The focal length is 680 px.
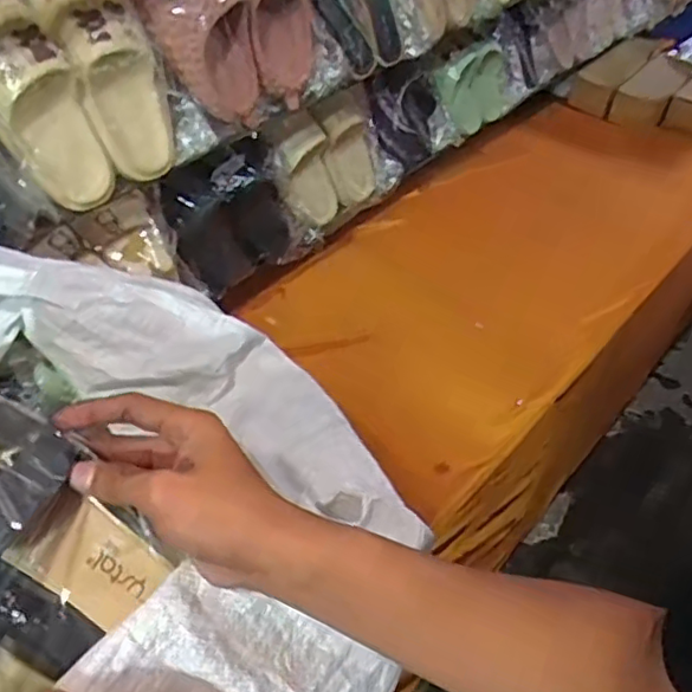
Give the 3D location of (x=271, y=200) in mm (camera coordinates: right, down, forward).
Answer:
(-115, -224, 1045)

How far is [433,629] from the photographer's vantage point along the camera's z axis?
14.23 inches

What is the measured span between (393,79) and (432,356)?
0.909 meters

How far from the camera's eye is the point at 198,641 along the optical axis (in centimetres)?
37.4

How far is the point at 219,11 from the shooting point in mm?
790

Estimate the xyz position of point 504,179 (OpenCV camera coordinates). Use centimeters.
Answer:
(38.4, -40.4, 162.6)

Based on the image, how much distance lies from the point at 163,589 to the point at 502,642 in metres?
0.187

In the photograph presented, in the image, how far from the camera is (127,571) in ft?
1.266

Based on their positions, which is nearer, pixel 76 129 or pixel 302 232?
pixel 76 129

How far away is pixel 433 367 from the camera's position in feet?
6.324

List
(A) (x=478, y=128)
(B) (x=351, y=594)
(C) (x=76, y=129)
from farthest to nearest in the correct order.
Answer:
1. (A) (x=478, y=128)
2. (C) (x=76, y=129)
3. (B) (x=351, y=594)

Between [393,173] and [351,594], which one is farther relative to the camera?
[393,173]

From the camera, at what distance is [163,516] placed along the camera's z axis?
339 millimetres

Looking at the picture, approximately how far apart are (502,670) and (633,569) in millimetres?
1509

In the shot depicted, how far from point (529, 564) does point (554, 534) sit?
0.119m

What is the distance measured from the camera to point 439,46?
1.212 meters

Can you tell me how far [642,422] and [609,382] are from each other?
6.02 inches

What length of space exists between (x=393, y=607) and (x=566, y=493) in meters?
1.474

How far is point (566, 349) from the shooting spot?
1.973 m

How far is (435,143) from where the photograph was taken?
4.444 ft

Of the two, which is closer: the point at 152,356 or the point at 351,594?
the point at 351,594

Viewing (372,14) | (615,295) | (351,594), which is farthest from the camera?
(615,295)

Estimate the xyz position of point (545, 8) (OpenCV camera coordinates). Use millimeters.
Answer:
(429, -723, 1440)
